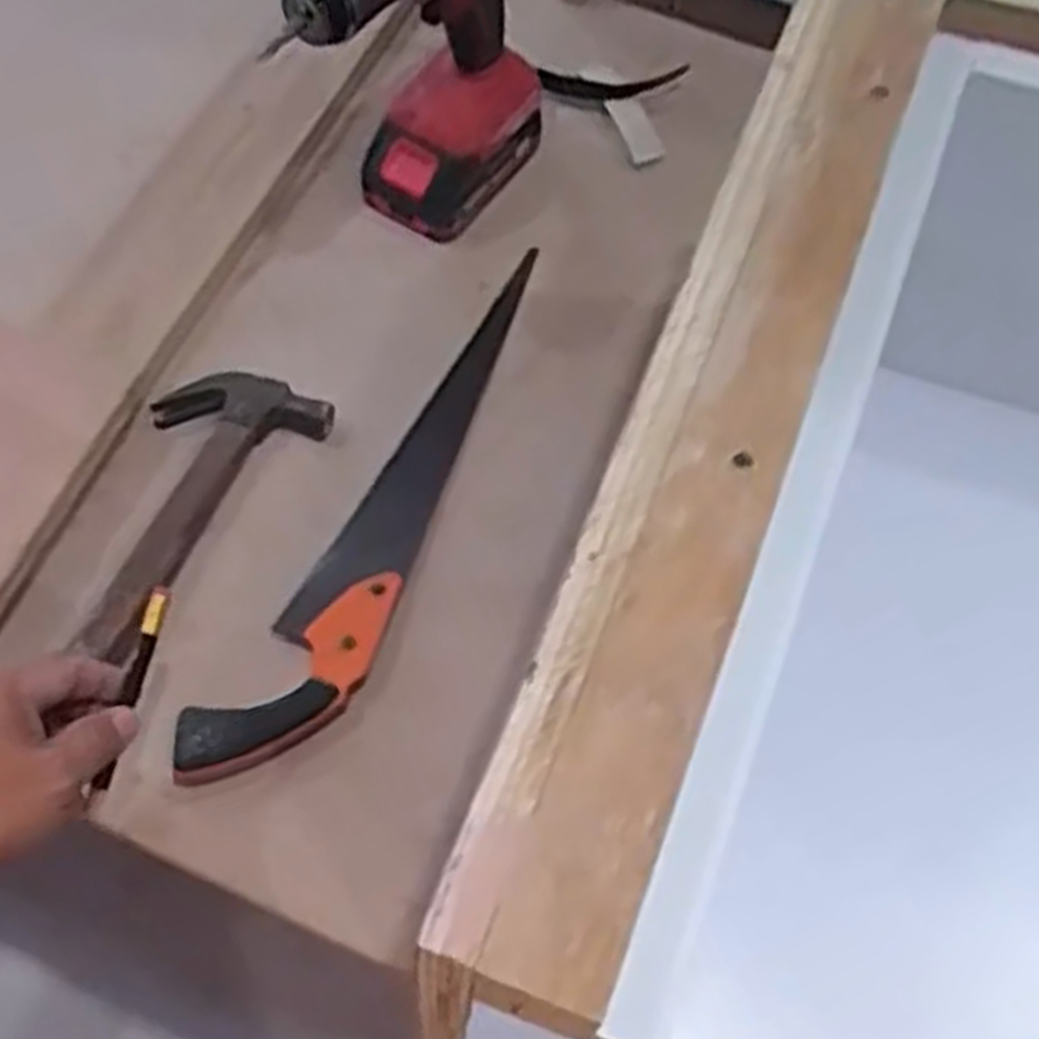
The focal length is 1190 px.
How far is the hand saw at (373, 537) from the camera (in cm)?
67.3
